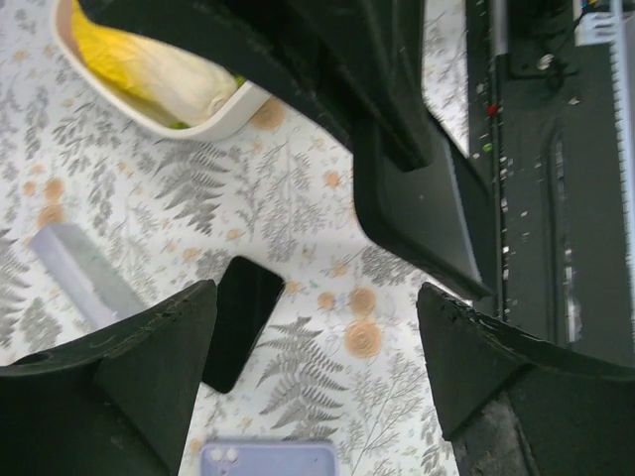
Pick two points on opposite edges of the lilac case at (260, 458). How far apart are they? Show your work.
Physical size ≈ 15.1 cm
Edges: (200, 458), (336, 458)
Apparent size = 336 − 200 = 136 px
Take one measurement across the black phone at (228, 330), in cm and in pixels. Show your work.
Physical size ≈ 14.4 cm
Edges: (203, 381), (261, 266)
Apparent size = √((261 − 203)² + (381 − 266)²) = 129 px
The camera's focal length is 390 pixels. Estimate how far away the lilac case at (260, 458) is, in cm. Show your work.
Distance = focal length × physical size ÷ apparent size = 390 × 15.1 ÷ 136 = 43.3 cm
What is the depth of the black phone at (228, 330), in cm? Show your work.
Distance = focal length × physical size ÷ apparent size = 390 × 14.4 ÷ 129 = 43.5 cm
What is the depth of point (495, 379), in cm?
8.2
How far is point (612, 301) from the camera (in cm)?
38.3
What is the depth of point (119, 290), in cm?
45.3
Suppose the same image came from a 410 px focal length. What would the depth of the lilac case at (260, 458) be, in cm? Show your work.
Distance = focal length × physical size ÷ apparent size = 410 × 15.1 ÷ 136 = 45.5 cm
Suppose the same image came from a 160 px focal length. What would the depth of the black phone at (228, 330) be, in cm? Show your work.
Distance = focal length × physical size ÷ apparent size = 160 × 14.4 ÷ 129 = 17.9 cm
